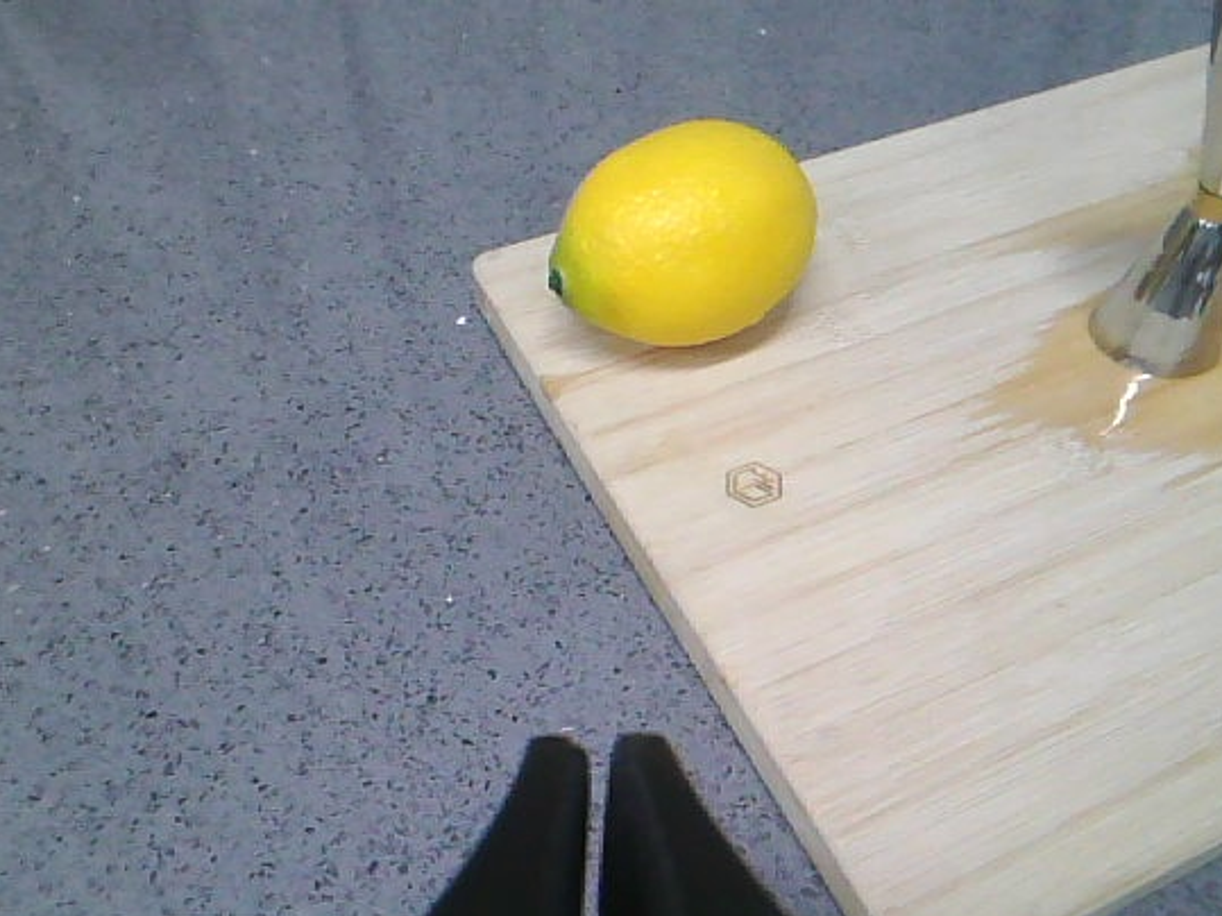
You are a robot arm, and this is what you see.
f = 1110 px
Tell me how wide the yellow lemon is. (Unit: inches) -> 3 inches
Work out how far the yellow lemon is from the camera's viewpoint. (Unit: inches) -> 13 inches
What's the range from the camera to the steel hourglass jigger (inches)? -> 13 inches
